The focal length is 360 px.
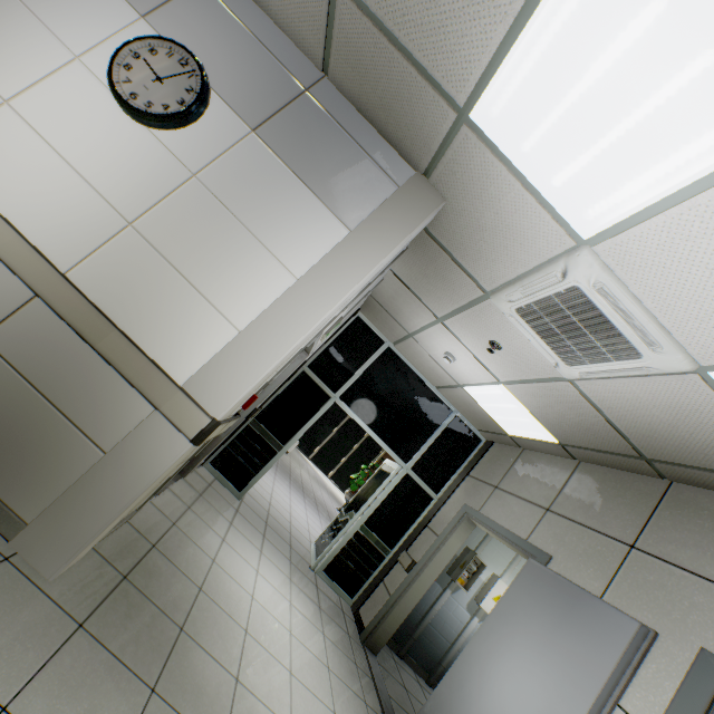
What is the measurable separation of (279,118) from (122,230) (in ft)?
4.14

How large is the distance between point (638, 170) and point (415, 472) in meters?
4.92

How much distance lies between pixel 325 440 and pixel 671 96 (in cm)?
1814

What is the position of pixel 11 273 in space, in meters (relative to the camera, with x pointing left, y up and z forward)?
(1.96, 0.47, 2.03)

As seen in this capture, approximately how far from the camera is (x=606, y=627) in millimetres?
2348

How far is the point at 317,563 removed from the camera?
17.1ft

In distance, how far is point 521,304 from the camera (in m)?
2.70

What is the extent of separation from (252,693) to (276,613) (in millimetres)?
1097

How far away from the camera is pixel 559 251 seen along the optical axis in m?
2.18

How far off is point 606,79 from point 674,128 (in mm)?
326

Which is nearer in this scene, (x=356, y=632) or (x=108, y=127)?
(x=108, y=127)

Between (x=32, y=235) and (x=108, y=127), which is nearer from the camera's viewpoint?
(x=32, y=235)

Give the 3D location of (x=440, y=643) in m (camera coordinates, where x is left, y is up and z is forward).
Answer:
(-1.24, -4.26, 5.32)

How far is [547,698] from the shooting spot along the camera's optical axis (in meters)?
2.31

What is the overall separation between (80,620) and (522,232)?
331 cm

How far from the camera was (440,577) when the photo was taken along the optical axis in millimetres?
5426

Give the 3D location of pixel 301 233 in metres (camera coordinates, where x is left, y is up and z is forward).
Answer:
(0.37, 0.82, 2.36)

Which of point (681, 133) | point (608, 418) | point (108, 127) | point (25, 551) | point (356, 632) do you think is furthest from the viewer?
point (356, 632)

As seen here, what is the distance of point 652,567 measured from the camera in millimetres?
2695

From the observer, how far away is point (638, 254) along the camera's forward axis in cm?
185

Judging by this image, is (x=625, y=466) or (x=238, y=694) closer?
(x=238, y=694)

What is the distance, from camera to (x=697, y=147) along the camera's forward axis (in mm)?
1377

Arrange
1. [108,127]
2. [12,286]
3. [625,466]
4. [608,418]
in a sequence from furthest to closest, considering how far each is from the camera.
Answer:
[625,466] > [608,418] > [108,127] > [12,286]
